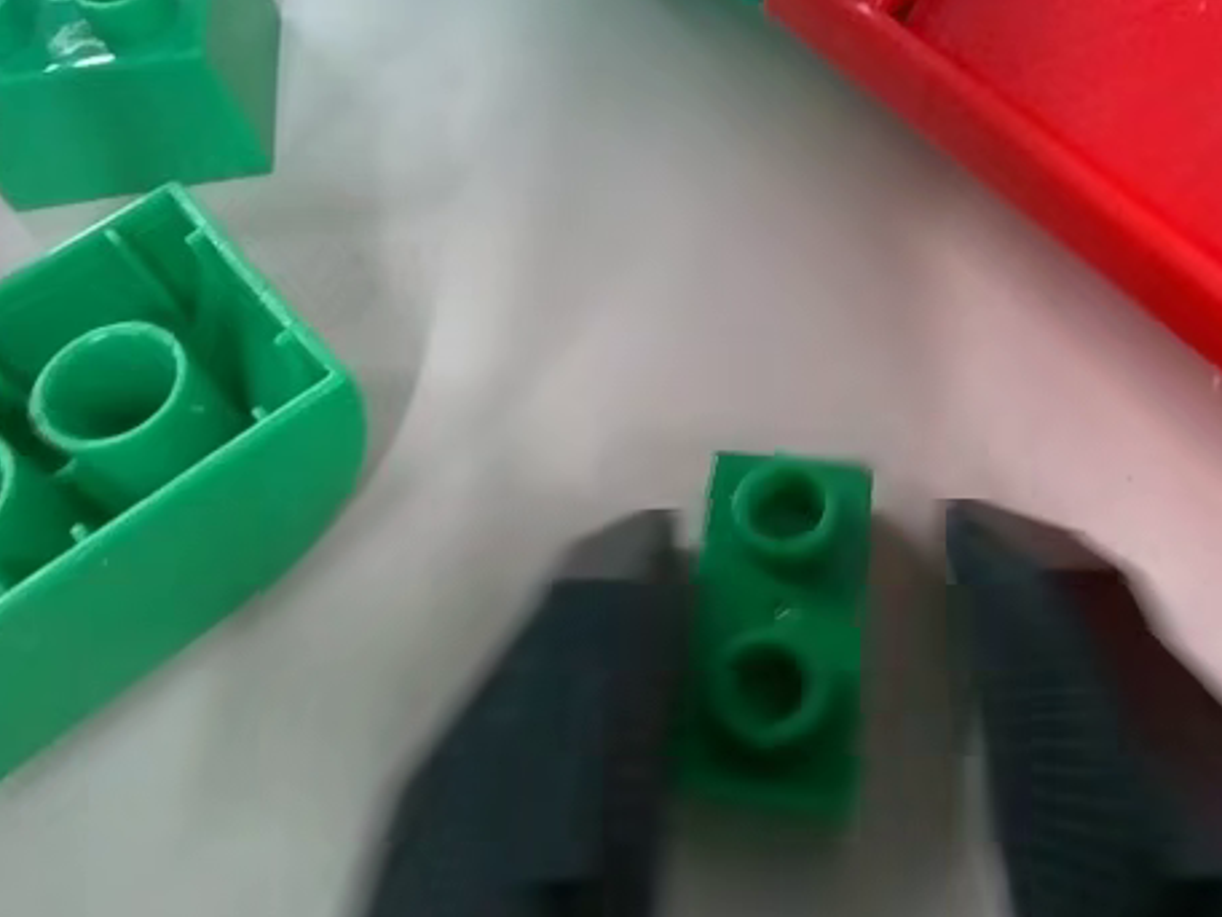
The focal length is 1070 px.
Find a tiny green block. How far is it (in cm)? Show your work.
Pixel: (781, 631)
Opposite edges: (762, 811), (801, 456)
Span in the image = √((801 − 762)² + (811 − 456)²) = 357 px
Real span ≈ 3.1 cm
Depth = focal length × real span ÷ span in the image = 1070 × 3.1 ÷ 357 = 9.3 cm
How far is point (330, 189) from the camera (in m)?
0.130
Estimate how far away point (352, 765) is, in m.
0.098
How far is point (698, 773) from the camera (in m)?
0.089
